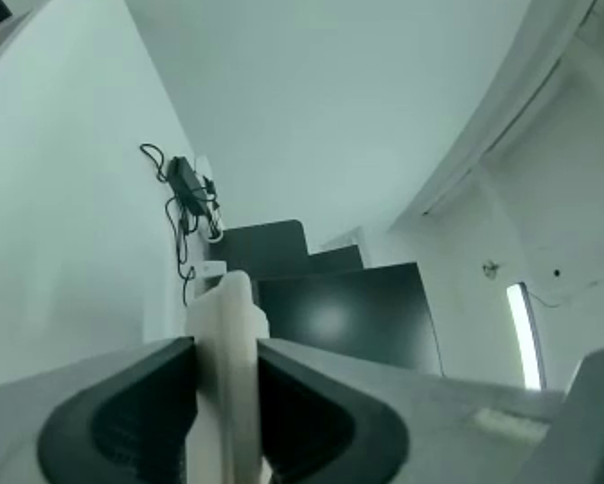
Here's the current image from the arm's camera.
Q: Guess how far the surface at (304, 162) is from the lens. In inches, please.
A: 66.5 inches or so.
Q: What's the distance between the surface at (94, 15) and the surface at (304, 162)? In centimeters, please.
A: Just about 154.9 centimeters.
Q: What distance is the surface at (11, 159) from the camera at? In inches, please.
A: It's about 3.9 inches away.
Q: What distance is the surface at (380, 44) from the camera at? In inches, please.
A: Its depth is about 41.0 inches.
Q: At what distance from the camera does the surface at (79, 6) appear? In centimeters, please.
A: 14.8 centimeters from the camera.
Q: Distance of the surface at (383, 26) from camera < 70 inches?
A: Yes.
